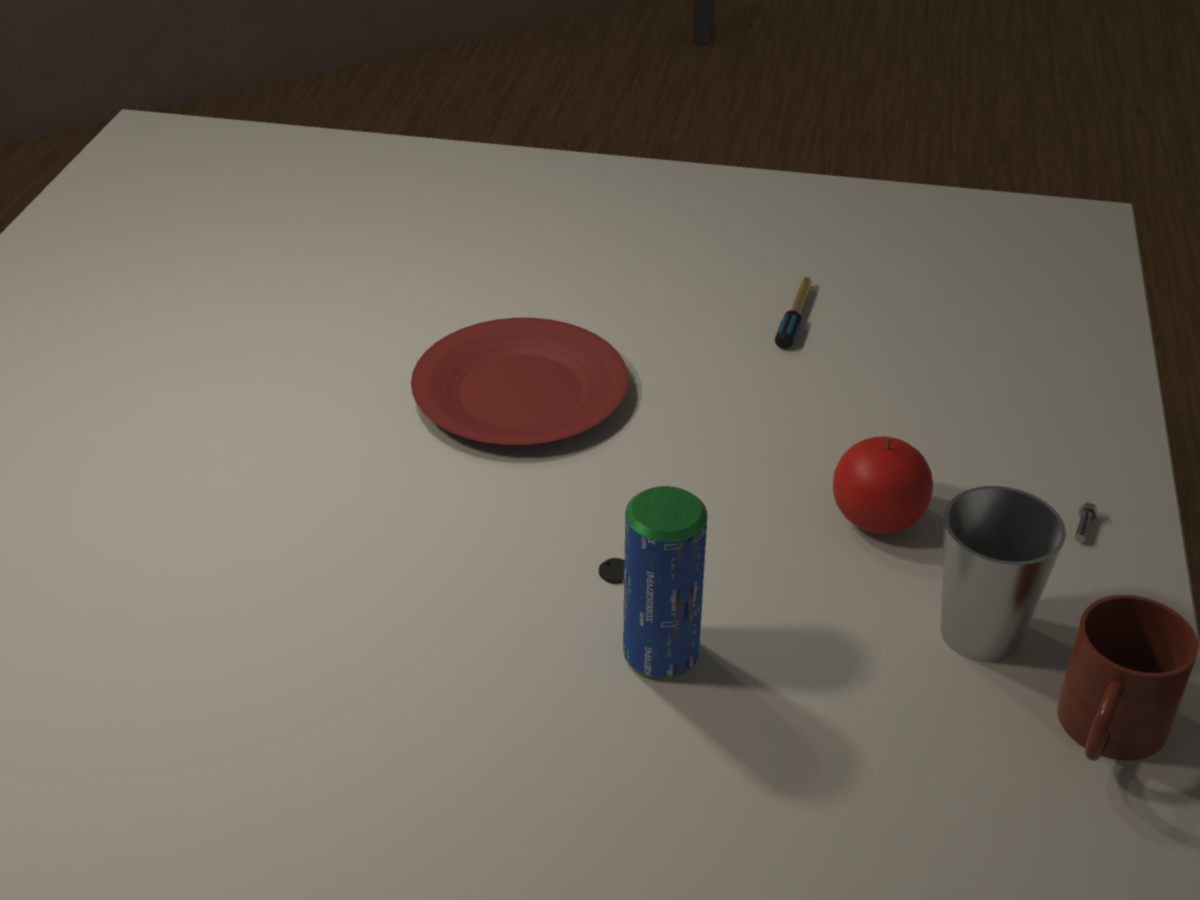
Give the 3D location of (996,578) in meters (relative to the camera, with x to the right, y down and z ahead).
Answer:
(0.259, 0.084, 1.007)

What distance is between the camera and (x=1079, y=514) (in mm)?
1185

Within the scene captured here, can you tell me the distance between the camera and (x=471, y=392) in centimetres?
130.8

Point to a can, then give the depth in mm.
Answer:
(663, 580), 994 mm

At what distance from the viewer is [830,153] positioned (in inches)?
130.82

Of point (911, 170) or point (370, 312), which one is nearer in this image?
point (370, 312)

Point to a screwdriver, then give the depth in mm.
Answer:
(792, 318), 1374 mm

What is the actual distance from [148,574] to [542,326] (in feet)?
1.366

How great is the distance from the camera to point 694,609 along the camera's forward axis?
102.3 centimetres

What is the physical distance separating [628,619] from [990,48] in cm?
307.0

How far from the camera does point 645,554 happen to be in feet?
3.233

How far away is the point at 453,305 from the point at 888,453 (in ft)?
1.535

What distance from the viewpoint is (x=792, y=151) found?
131.09 inches

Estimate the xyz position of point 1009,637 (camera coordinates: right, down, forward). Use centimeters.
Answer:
(28.0, 12.8, 105.2)

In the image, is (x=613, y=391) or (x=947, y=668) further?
(x=613, y=391)

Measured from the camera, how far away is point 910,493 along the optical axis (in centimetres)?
113.2

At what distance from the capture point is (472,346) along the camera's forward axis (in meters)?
1.349

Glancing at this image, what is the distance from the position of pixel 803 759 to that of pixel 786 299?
1.803 ft

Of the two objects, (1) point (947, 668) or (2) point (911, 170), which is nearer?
(1) point (947, 668)
